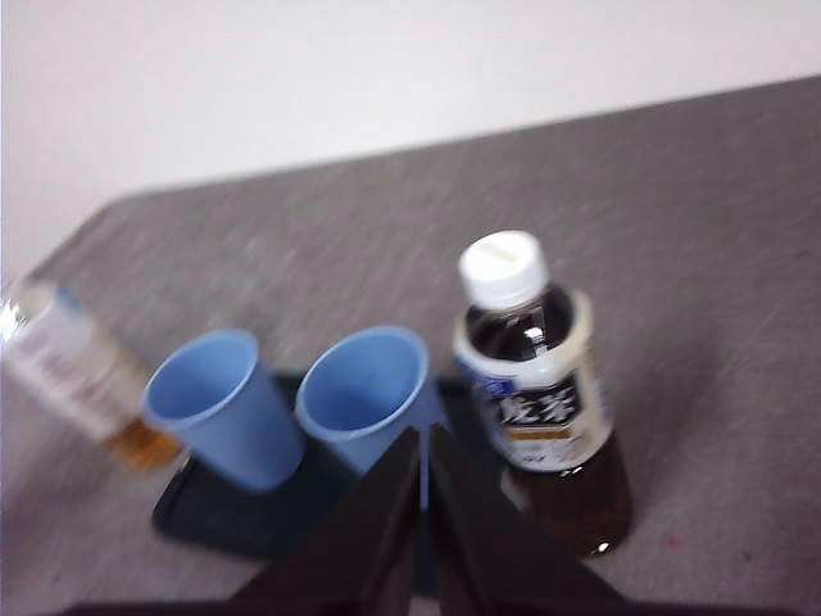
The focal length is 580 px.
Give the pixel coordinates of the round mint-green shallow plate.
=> This photo doesn't show any round mint-green shallow plate.
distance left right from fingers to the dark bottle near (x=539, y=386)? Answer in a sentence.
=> The lateral shift required before the jaws line up with the dark bottle near (x=539, y=386) is 4.7cm to the right.
